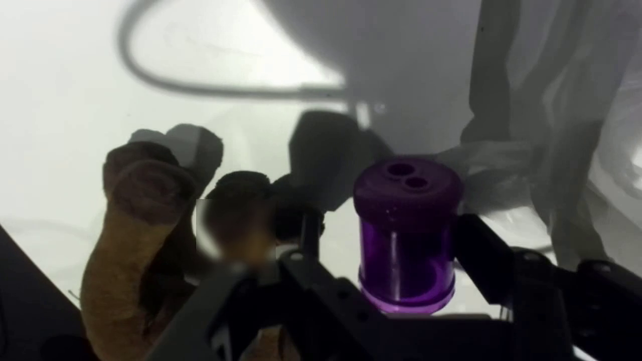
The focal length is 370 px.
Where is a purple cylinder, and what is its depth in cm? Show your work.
Location: (409, 188)
Edge pixels: (361, 234), (448, 235)
Apparent size = sqrt((448 - 361)**2 + (235 - 234)**2) = 87 px
True size ~ 3.4 cm
Distance = focal length * true size / apparent size = 370 * 3.4 / 87 = 14.5 cm
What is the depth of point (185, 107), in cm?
17.6
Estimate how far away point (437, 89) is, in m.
0.16
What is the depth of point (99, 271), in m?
0.16
